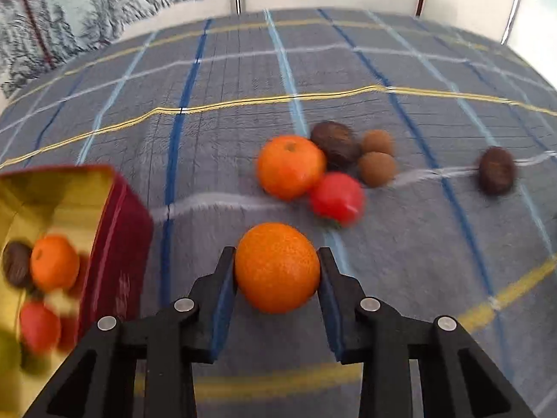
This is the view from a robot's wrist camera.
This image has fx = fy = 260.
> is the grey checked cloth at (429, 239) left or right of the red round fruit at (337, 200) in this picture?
right
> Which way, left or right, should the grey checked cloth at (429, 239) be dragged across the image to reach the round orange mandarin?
left
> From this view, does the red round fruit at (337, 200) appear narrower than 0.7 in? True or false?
False
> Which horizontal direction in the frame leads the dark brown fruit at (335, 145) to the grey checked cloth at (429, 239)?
right
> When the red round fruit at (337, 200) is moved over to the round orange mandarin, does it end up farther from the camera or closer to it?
closer
